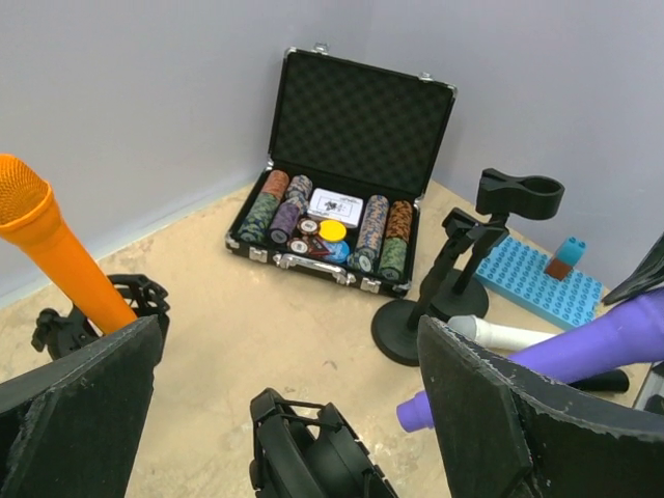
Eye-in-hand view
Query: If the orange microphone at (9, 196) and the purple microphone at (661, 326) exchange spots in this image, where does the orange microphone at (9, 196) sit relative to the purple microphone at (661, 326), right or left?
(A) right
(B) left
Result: A
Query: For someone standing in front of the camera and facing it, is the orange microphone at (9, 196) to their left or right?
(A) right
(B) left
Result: A
